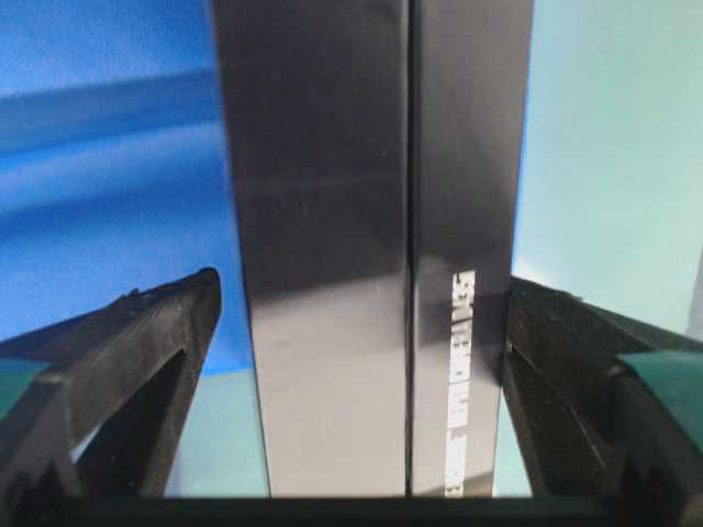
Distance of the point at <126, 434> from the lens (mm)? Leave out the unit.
132
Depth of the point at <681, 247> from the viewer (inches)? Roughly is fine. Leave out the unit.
10
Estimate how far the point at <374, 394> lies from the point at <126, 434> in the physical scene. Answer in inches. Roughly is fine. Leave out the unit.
2
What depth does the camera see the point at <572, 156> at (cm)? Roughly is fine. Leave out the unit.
23
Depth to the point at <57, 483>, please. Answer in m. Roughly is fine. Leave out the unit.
0.09
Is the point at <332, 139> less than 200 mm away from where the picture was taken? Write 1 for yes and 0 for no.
1
